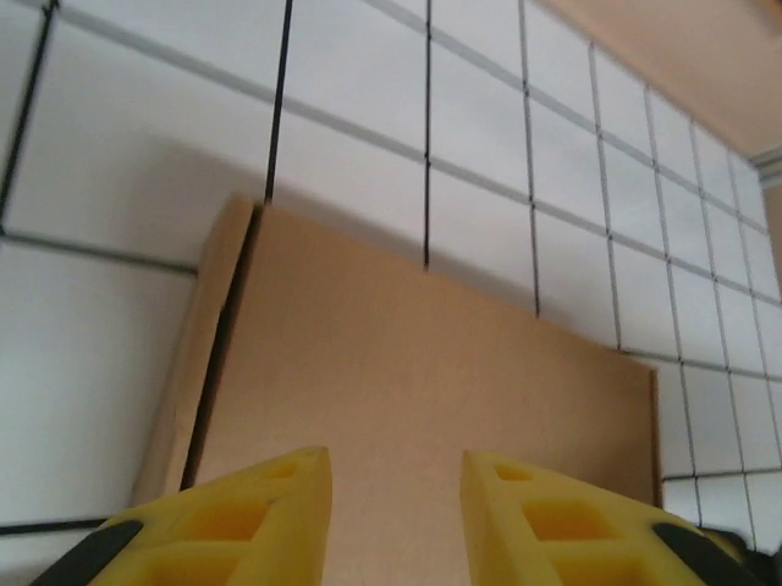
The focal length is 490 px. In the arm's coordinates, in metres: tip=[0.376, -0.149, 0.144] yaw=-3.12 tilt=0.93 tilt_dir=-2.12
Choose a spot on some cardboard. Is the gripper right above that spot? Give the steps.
Cardboard: pixel (357, 353)
Spot straight below the gripper: (240, 455)
Error right in the picture ≈ 0.044 m
Error up in the picture ≈ 0.038 m
Picture right, in the arm's axes = (cos(yaw), sin(yaw)) = (cos(-3.12), sin(-3.12)) = (-1.000, -0.022)
Picture up, in the arm's axes = (-sin(yaw), cos(yaw)) = (0.022, -1.000)
Move = error right · picture right + error up · picture up = 0.044 · (-1.000, -0.022) + 0.038 · (0.022, -1.000) = (-0.043, -0.039) m
Goal = tip + move = (0.376, -0.149) + (-0.043, -0.039) = (0.333, -0.188) m
Length of the move = √((-0.043)² + (-0.039)²) = 0.058 m
Lined up (within 0.02 m)? 0.058 ≥ 0.02, so no
